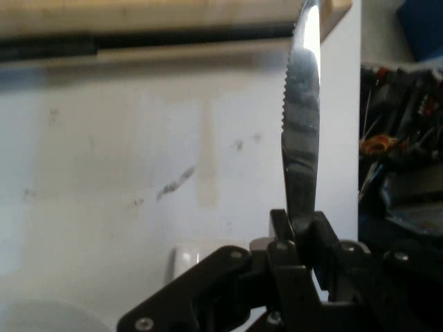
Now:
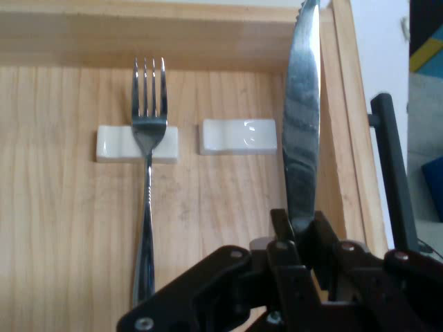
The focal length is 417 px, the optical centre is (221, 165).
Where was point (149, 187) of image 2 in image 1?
out of view
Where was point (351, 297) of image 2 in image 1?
on the gripper
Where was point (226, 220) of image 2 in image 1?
out of view
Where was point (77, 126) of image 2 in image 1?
out of view
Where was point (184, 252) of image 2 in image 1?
out of view
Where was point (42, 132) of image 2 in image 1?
out of view
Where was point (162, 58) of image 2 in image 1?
out of view
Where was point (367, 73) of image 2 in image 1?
out of view
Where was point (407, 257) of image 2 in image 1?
on the gripper
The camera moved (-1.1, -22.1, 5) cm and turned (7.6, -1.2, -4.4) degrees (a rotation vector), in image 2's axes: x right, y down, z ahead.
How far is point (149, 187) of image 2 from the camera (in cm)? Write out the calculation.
Match in image 1: out of view, so can't triangulate
Depth by eye ≈ 39.3 cm
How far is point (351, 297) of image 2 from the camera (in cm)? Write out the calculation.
Match in image 1: it moves with the camera, so can't triangulate
Depth by eye ≈ 11.7 cm
